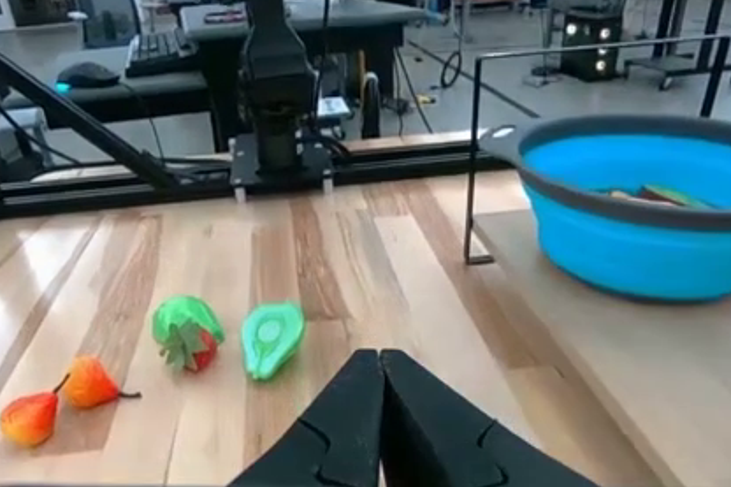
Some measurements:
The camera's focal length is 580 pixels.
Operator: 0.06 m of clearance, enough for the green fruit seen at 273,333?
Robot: yes
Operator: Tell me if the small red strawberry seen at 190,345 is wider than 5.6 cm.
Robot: no
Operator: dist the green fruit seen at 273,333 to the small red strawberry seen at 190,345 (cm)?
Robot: It comes to 5.9 cm.
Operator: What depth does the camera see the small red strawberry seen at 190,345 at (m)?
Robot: I'd say 0.405 m.
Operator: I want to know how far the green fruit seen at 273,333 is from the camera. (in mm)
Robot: About 413 mm.
